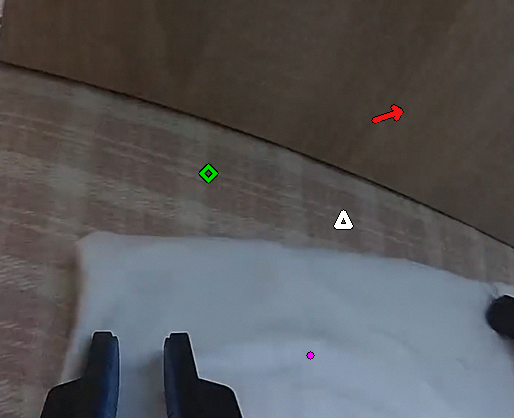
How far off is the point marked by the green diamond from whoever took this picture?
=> 19.1 cm.
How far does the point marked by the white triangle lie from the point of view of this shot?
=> 22.0 cm.
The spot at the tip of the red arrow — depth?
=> 21.9 cm.
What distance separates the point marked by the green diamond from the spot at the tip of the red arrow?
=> 10.4 cm.
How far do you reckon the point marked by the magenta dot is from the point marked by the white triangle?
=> 8.9 cm.
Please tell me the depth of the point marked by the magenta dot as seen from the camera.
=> 14.5 cm.
